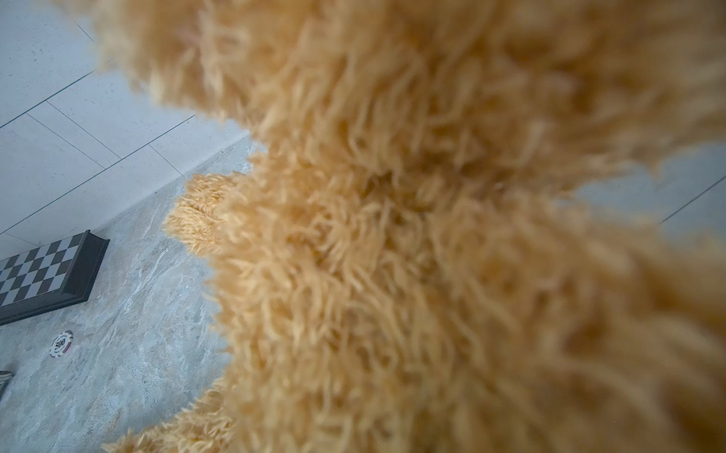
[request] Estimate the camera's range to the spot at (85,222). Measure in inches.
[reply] 22.4 inches
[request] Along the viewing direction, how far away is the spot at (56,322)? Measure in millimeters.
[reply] 468 millimeters
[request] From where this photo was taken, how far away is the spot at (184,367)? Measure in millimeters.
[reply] 358 millimeters
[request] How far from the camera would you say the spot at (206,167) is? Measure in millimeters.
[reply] 551 millimeters
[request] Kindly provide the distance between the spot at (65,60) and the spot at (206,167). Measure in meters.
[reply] 0.231 meters
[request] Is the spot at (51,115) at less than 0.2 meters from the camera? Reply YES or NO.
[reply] NO
